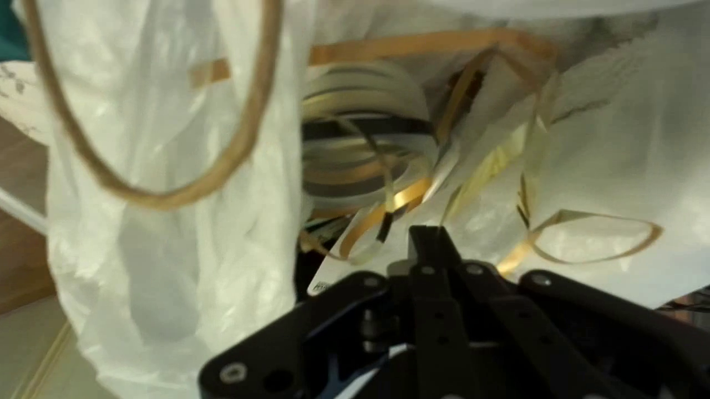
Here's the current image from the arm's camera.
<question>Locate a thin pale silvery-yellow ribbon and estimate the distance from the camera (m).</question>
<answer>(493, 167), 0.18 m</answer>
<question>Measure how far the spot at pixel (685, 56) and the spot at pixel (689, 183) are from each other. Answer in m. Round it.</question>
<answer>0.05 m</answer>
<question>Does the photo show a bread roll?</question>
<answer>No</answer>
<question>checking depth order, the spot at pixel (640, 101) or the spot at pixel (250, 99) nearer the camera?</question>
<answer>The spot at pixel (250, 99)</answer>
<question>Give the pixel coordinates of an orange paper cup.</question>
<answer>Not in frame</answer>
